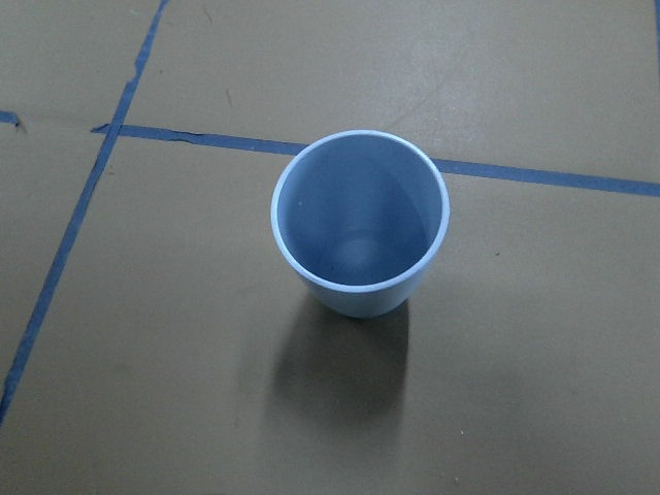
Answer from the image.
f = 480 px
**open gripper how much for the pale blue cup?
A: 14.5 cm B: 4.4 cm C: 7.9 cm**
C

